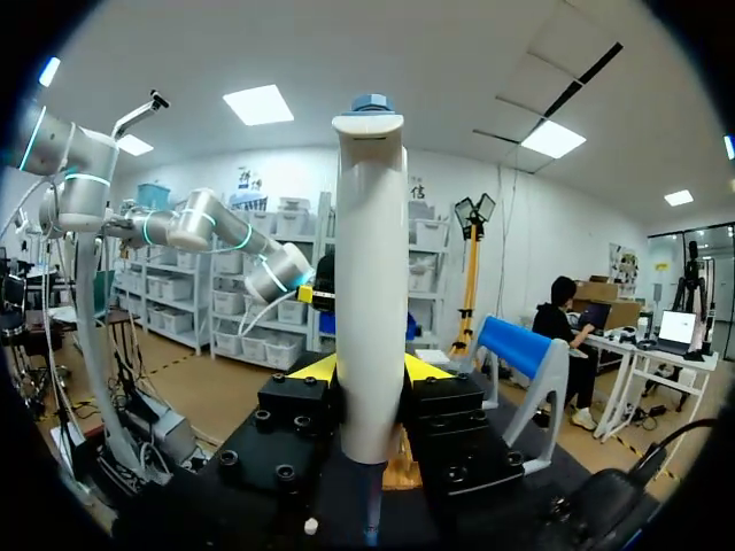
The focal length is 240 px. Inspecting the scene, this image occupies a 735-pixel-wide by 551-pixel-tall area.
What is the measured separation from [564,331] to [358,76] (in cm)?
254.0

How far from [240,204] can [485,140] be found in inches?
118.42

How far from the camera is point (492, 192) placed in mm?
2640

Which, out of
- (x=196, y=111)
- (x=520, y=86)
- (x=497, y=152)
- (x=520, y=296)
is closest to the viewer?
(x=520, y=86)

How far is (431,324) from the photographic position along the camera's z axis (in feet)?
8.465

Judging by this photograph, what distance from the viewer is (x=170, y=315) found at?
2.175m

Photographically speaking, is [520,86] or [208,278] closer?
[520,86]

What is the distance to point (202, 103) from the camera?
5.272ft

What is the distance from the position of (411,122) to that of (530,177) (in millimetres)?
1855

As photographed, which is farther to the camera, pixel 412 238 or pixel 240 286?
pixel 240 286

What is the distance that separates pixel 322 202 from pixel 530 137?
2.255 m

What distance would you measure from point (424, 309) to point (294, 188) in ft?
6.736

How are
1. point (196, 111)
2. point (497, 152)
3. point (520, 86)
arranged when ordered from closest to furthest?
point (520, 86) → point (196, 111) → point (497, 152)

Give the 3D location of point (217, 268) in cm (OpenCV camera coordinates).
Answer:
(-156.2, 0.0, 209.3)

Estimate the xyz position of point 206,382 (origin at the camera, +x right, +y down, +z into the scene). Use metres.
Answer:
(-1.480, 1.023, 1.604)

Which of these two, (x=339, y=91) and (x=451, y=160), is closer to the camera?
(x=339, y=91)

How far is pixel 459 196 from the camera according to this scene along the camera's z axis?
264.6cm

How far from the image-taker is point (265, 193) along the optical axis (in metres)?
2.686

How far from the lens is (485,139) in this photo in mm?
2190

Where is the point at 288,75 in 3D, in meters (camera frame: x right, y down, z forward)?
(-0.699, -1.614, 1.460)

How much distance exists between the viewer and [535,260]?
2613 millimetres

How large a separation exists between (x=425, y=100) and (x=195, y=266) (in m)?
2.825

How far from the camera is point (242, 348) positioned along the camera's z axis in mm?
2085
